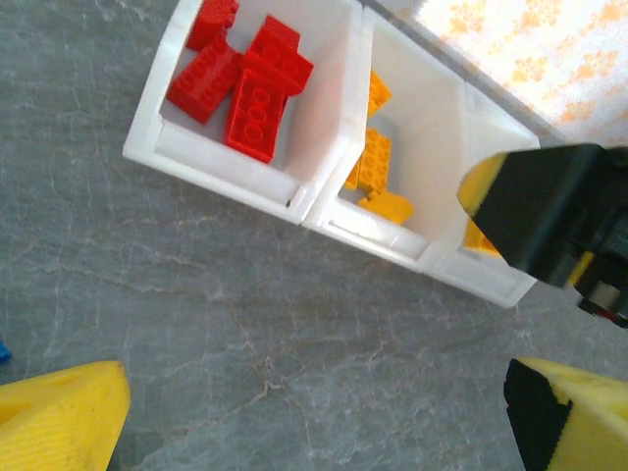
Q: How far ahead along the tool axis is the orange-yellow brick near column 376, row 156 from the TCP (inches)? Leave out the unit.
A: 11
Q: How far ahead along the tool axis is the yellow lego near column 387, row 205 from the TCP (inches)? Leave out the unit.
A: 9
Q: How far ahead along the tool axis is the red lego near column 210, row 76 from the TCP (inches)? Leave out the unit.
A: 9
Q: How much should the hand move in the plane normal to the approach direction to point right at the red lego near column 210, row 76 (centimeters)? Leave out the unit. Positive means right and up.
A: (-8, 6)
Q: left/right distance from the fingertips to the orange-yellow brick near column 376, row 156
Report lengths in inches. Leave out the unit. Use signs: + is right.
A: 2
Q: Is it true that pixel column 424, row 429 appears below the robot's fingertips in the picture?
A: yes
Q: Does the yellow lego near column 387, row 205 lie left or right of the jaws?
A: right
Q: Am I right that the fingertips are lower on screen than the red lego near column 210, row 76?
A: yes
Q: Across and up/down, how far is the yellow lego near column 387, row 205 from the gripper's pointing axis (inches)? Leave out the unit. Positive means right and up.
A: (2, -2)
